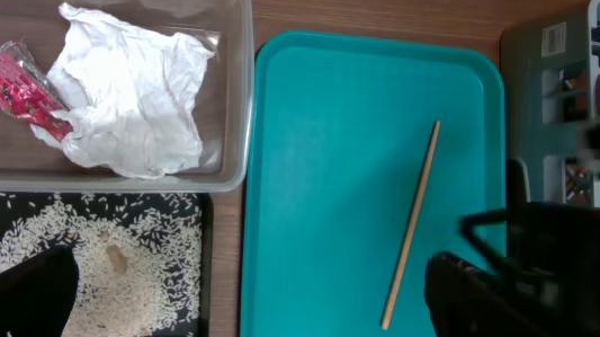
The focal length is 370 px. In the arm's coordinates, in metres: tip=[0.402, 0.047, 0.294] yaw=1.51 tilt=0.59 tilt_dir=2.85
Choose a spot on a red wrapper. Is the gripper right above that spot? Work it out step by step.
Red wrapper: at (8, 78)
Where the gripper would land: (209, 200)
Offset right in the picture ≈ -0.194 m
Offset up in the picture ≈ 0.115 m
Picture right, in the arm's axes = (cos(yaw), sin(yaw)) = (cos(1.51), sin(1.51)) = (0.061, 0.998)
Picture up, in the arm's axes = (-sin(yaw), cos(yaw)) = (-0.998, 0.061)
Move = offset right * picture right + offset up * picture up = -0.194 * (0.061, 0.998) + 0.115 * (-0.998, 0.061) = (-0.127, -0.187) m
Target = tip + move = (0.402, 0.047) + (-0.127, -0.187) = (0.275, -0.140) m
Distance to move = sqrt((-0.127)^2 + (-0.187)^2) = 0.226 m
Lined up (within 0.02 m)? 0.226 >= 0.02, so no
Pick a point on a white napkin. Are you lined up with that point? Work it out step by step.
White napkin: at (125, 74)
Where the gripper would land: (209, 200)
Offset right in the picture ≈ -0.090 m
Offset up in the picture ≈ 0.128 m
Picture right, in the arm's axes = (cos(yaw), sin(yaw)) = (cos(1.51), sin(1.51)) = (0.061, 0.998)
Picture up, in the arm's axes = (-sin(yaw), cos(yaw)) = (-0.998, 0.061)
Move = offset right * picture right + offset up * picture up = -0.090 * (0.061, 0.998) + 0.128 * (-0.998, 0.061) = (-0.133, -0.082) m
Target = tip + move = (0.402, 0.047) + (-0.133, -0.082) = (0.269, -0.035) m
Distance to move = sqrt((-0.133)^2 + (-0.082)^2) = 0.156 m
Lined up (within 0.02 m)? 0.156 >= 0.02, so no
